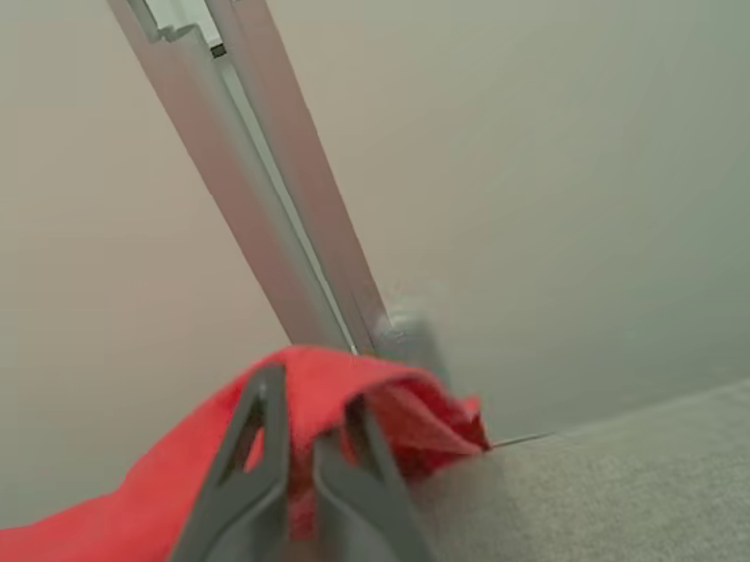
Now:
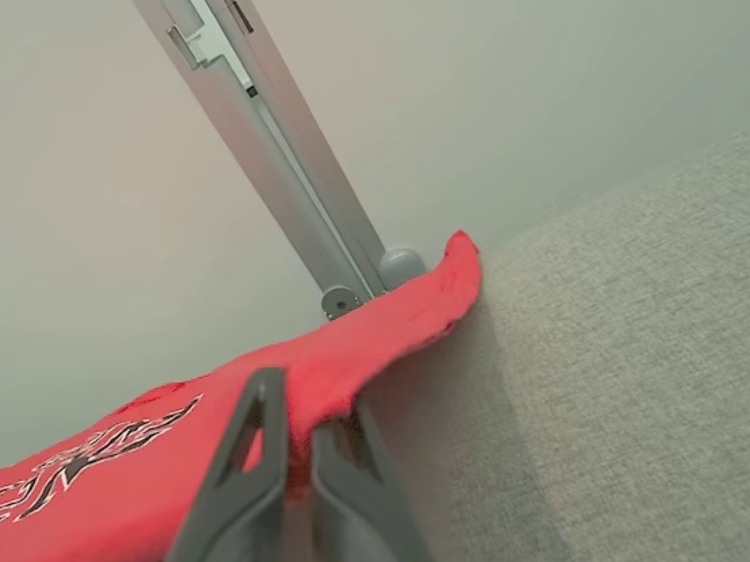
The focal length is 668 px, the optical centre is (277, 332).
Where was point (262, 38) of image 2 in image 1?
[256, 9]
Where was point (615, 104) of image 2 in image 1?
[711, 170]
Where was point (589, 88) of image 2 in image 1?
[684, 145]
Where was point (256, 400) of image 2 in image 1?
on the gripper
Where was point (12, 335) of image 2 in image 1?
out of view
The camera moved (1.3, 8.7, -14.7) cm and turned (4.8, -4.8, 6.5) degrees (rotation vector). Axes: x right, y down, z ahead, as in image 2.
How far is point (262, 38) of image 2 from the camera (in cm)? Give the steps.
Match in image 1: (256, 9)
Lens distortion: small
Corrected for the turn = (256, 9) rotated by (-4.8, 4.8, -6.5) degrees = (280, 77)
Shift in y = 77 - 38 = 39 px
Pixels from centre = 77 - 332 = -255 px
Depth = (focal length * move down - pixels from centre * move ahead) / shift = (668 * 8.7 - (-255) * (-14.7)) / 39 = (5811.6 - 3748.5) / 39 = 2063.1 / 39 = 52.9 cm
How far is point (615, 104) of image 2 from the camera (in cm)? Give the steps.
Match in image 1: (711, 170)
Lens distortion: small
Corrected for the turn = (711, 170) rotated by (-4.8, 4.8, -6.5) degrees = (766, 168)
Shift in x = 766 - 615 = 151 px
Pixels from centre = 766 - 277 = 489 px
Depth = (focal length * move right - pixels from centre * move ahead) / shift = (668 * 1.3 - 489 * (-14.7)) / 151 = (868.4 - (-7188.3)) / 151 = 8056.7 / 151 = 53.4 cm
